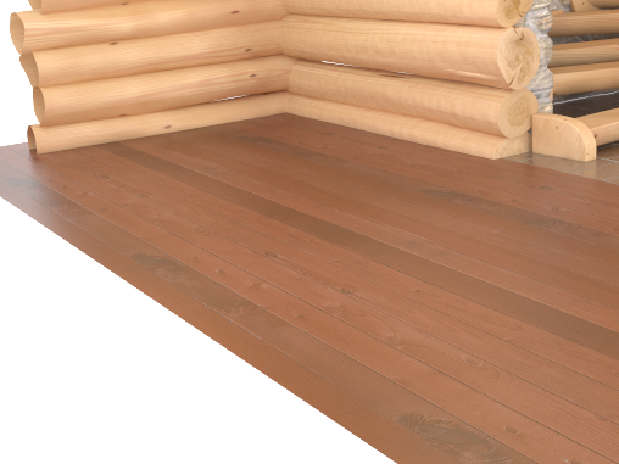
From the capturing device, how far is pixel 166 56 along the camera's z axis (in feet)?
31.1

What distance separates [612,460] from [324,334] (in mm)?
1583

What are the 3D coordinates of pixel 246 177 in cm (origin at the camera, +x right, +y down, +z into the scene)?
(-44, -38, 767)

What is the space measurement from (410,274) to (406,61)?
133 inches

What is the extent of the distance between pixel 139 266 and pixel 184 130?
13.0ft

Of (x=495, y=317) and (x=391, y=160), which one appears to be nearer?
(x=495, y=317)

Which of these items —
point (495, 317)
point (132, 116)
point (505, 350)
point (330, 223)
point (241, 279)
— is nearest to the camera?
point (505, 350)

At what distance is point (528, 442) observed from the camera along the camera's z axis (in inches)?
138

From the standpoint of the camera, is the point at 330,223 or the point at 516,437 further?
the point at 330,223

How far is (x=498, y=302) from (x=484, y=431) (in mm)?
1275

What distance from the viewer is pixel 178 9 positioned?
9.46 meters

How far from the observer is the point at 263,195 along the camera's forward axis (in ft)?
23.3

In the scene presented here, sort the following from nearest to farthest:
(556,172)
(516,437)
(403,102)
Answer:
(516,437)
(556,172)
(403,102)

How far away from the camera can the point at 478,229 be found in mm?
5944

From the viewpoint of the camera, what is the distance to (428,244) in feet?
18.9

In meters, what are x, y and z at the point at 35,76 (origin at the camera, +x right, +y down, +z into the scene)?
(-2.30, -1.30, 9.33)

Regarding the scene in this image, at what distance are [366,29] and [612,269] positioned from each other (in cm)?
423

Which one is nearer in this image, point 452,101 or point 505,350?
point 505,350

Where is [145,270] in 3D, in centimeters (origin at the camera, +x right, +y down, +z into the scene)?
(-86, 21, 572)

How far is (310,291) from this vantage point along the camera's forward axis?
5172mm

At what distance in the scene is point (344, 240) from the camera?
5.95m

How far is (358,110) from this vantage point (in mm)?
9130

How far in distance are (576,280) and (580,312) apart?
419mm
